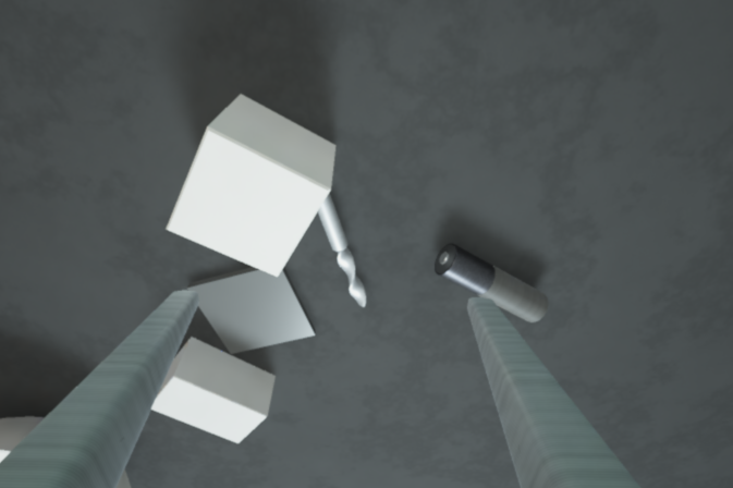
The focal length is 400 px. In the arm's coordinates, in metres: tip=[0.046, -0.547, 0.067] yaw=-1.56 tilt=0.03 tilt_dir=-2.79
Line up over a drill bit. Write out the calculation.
Drill bit: pixel (341, 246)
Spot straight below the gripper: (341, 183)
Error right in the picture ≈ 0.001 m
Error up in the picture ≈ -0.032 m
Picture right, in the arm's axes = (cos(yaw), sin(yaw)) = (cos(-1.56), sin(-1.56)) = (0.011, -1.000)
Picture up, in the arm's axes = (-sin(yaw), cos(yaw)) = (1.000, 0.011)
Move = error right × picture right + error up × picture up = 0.001 × (0.011, -1.000) + (-0.032) × (1.000, 0.011) = (-0.032, -0.001) m
Target = tip + move = (0.046, -0.547) + (-0.032, -0.001) = (0.014, -0.548) m
Length of the move = √((-0.032)² + (-0.001)²) = 0.032 m
Lined up already (within 0.02 m)? 0.032 ≥ 0.02, so no
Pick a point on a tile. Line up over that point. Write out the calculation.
Tile: pixel (253, 308)
Spot straight below the gripper: (341, 183)
Error right in the picture ≈ -0.050 m
Error up in the picture ≈ -0.080 m
Picture right, in the arm's axes = (cos(yaw), sin(yaw)) = (cos(-1.56), sin(-1.56)) = (0.011, -1.000)
Picture up, in the arm's axes = (-sin(yaw), cos(yaw)) = (1.000, 0.011)
Move = error right × picture right + error up × picture up = -0.050 × (0.011, -1.000) + (-0.080) × (1.000, 0.011) = (-0.081, 0.049) m
Target = tip + move = (0.046, -0.547) + (-0.081, 0.049) = (-0.035, -0.498) m
Length of the move = √((-0.081)² + 0.049²) = 0.095 m
Lined up already (within 0.02 m)? 0.095 ≥ 0.02, so no
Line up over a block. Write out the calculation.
Block: pixel (254, 185)
Spot straight below the gripper: (341, 183)
Error right in the picture ≈ -0.031 m
Error up in the picture ≈ 0.020 m
Picture right, in the arm's axes = (cos(yaw), sin(yaw)) = (cos(-1.56), sin(-1.56)) = (0.011, -1.000)
Picture up, in the arm's axes = (-sin(yaw), cos(yaw)) = (1.000, 0.011)
Move = error right × picture right + error up × picture up = -0.031 × (0.011, -1.000) + 0.020 × (1.000, 0.011) = (0.020, 0.031) m
Target = tip + move = (0.046, -0.547) + (0.020, 0.031) = (0.066, -0.516) m
Length of the move = √(0.020² + 0.031²) = 0.037 m
Lined up already (within 0.02 m)? 0.037 ≥ 0.02, so no
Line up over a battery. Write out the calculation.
Battery: pixel (490, 282)
Spot straight below the gripper: (341, 183)
Error right in the picture ≈ 0.078 m
Error up in the picture ≈ -0.047 m
Picture right, in the arm's axes = (cos(yaw), sin(yaw)) = (cos(-1.56), sin(-1.56)) = (0.011, -1.000)
Picture up, in the arm's axes = (-sin(yaw), cos(yaw)) = (1.000, 0.011)
Move = error right × picture right + error up × picture up = 0.078 × (0.011, -1.000) + (-0.047) × (1.000, 0.011) = (-0.046, -0.079) m
Target = tip + move = (0.046, -0.547) + (-0.046, -0.079) = (0.000, -0.626) m
Length of the move = √((-0.046)² + (-0.079)²) = 0.091 m
Lined up already (within 0.02 m)? 0.091 ≥ 0.02, so no
